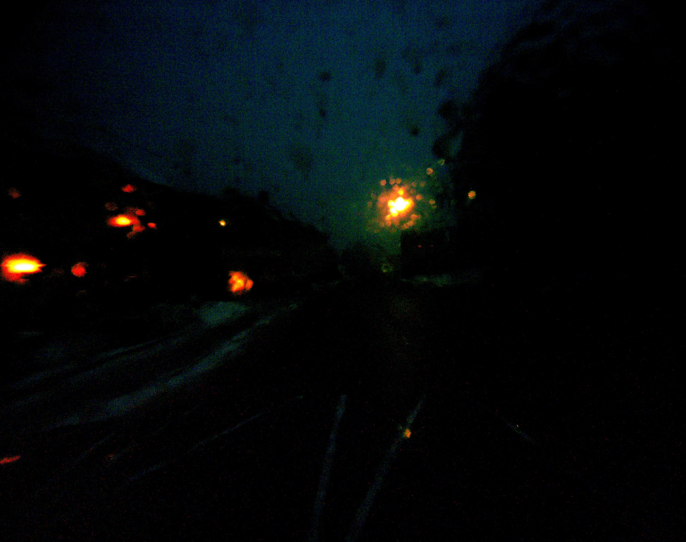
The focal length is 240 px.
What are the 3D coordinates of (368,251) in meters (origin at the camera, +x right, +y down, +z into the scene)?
(6.70, -6.38, 67.64)

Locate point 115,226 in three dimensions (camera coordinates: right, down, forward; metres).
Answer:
(-11.95, -2.47, 12.61)

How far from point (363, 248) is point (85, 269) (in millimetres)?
59944

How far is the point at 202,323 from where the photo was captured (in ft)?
26.7

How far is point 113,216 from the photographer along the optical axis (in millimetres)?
12797

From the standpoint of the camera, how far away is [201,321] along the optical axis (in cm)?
839

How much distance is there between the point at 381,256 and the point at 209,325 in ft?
225

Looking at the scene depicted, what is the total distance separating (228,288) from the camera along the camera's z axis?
15.6 m

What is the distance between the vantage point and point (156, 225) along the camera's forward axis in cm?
1315

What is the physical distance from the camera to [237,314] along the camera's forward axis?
9.03m

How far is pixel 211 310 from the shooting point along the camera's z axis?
9.73m

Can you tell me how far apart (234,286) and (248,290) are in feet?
4.27

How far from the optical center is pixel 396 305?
442 inches

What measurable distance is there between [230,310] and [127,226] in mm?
9635

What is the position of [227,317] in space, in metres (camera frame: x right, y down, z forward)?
(-4.24, 1.59, 8.71)

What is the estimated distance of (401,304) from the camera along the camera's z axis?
1149 centimetres
